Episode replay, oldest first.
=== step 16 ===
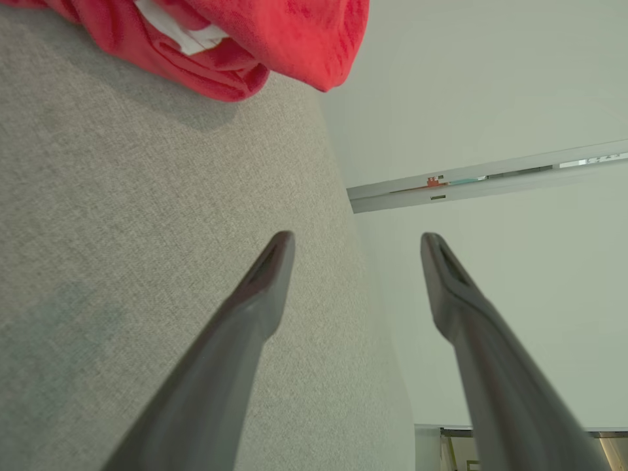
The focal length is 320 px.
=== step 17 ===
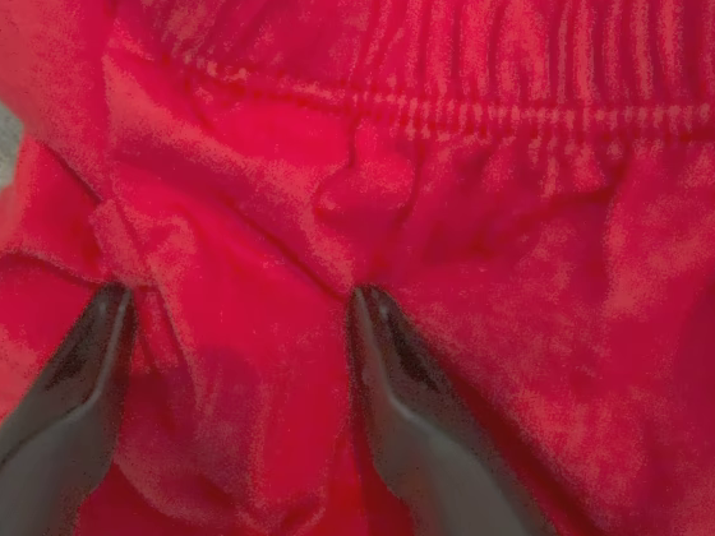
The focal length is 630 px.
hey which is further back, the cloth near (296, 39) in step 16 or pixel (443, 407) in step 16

Pixel (443, 407) in step 16

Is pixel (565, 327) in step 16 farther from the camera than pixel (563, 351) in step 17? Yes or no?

Yes

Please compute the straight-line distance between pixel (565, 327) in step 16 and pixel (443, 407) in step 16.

531 mm

